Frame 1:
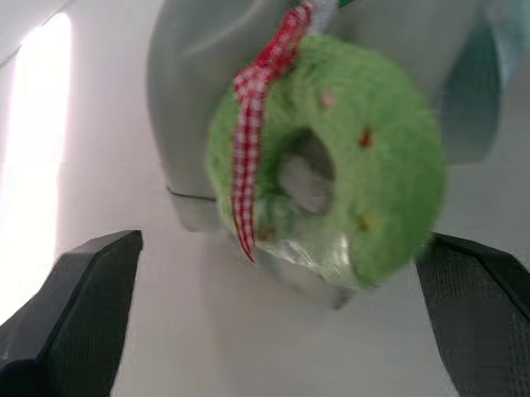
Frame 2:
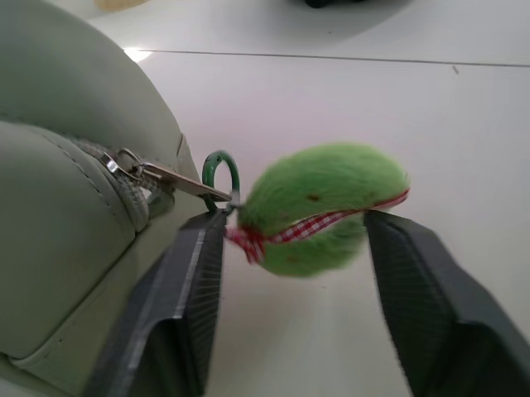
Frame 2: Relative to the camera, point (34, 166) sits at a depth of 0.075 metres.
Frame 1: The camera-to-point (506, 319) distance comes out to 0.069 metres.
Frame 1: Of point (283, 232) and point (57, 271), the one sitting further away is point (283, 232).
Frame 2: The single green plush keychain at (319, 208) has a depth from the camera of 0.097 metres.
